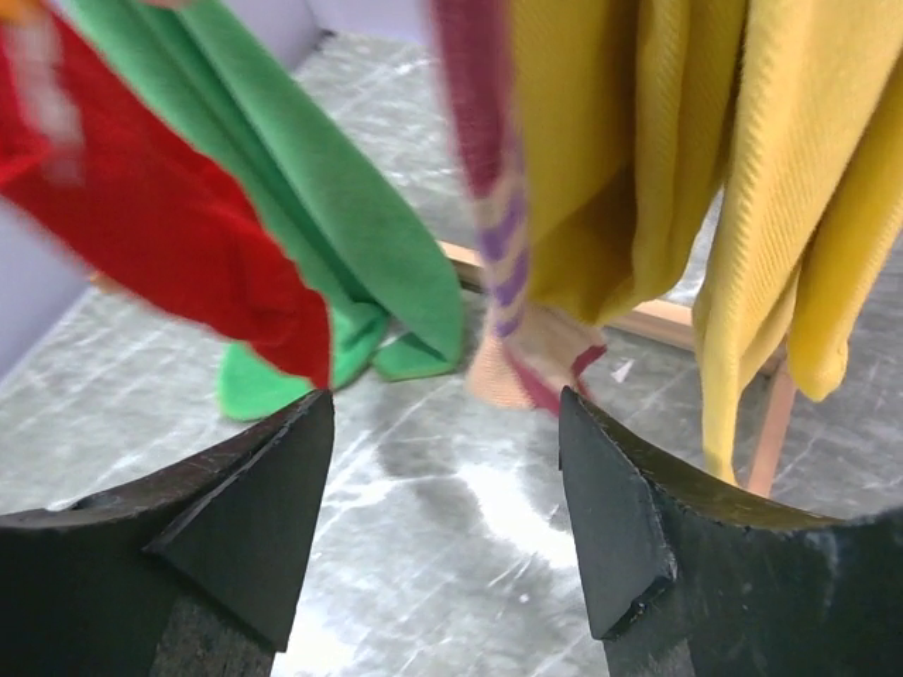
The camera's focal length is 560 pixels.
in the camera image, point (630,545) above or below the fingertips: below
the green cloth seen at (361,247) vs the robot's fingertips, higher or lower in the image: higher
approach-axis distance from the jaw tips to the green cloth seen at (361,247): 211mm
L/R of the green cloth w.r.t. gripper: left
